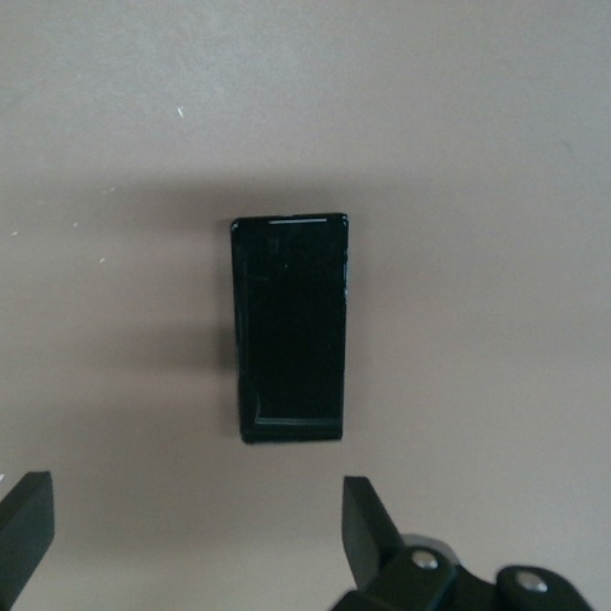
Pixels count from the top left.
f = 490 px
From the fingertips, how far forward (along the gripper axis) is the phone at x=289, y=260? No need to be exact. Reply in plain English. The phone: 15cm.
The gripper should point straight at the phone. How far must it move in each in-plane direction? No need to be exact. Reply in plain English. 5cm right and 7cm up, then it's aligned.
